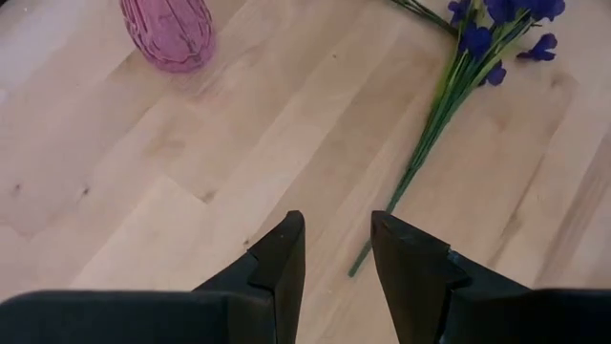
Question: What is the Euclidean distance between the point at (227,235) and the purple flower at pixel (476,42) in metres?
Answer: 0.278 m

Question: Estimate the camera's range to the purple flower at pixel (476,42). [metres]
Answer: 0.277 m

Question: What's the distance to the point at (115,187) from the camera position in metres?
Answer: 0.255 m

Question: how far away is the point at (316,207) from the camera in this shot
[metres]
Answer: 0.271 m

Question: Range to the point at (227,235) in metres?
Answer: 0.258 m

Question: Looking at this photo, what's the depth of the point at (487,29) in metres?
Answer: 0.273 m

